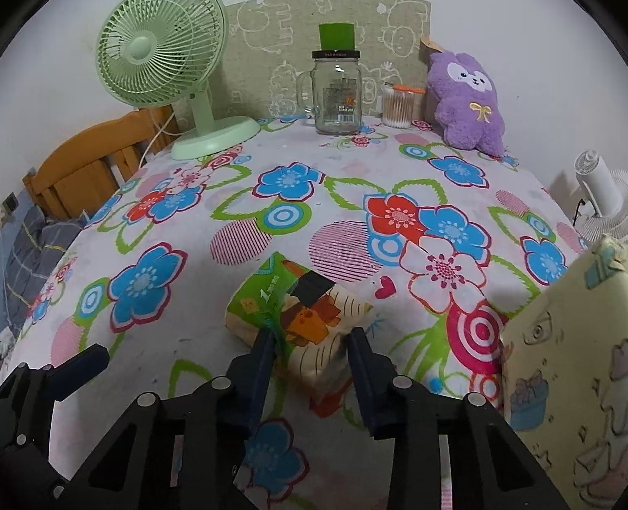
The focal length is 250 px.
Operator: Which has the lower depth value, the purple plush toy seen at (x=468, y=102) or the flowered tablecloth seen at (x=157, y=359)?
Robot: the flowered tablecloth
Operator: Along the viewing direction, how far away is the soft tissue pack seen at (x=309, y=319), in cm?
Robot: approx. 11.8 cm
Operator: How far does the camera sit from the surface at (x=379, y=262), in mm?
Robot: approx. 179 mm
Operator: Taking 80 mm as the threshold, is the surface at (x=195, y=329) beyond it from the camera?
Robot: yes
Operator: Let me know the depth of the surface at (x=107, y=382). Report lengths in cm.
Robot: approx. 11.7 cm
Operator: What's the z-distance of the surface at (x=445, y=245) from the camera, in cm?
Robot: approx. 18.7 cm
